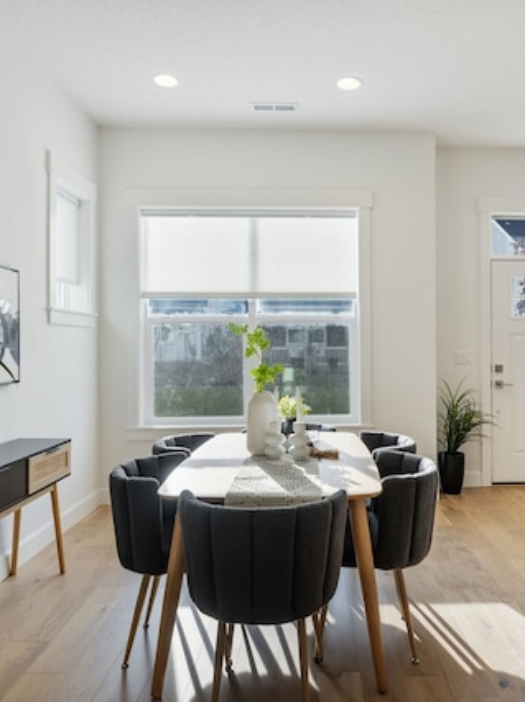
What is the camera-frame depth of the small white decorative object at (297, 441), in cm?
263.3
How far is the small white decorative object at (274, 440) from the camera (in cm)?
259.6
